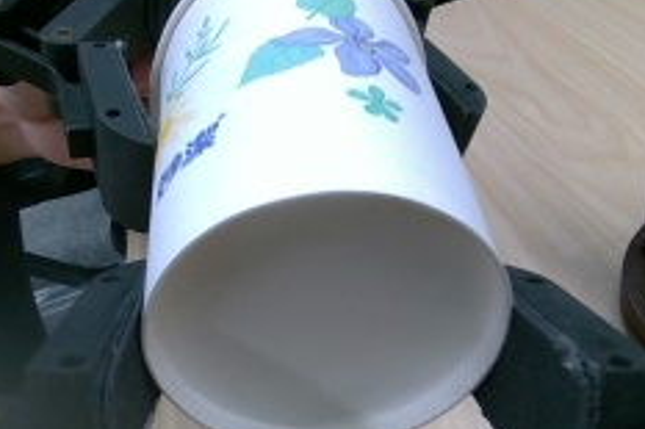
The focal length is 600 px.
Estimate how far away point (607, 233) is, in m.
0.25
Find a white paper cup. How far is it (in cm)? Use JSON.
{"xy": [330, 289], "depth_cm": 7.7}
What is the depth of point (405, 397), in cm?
8.7
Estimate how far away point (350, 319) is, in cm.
8.0
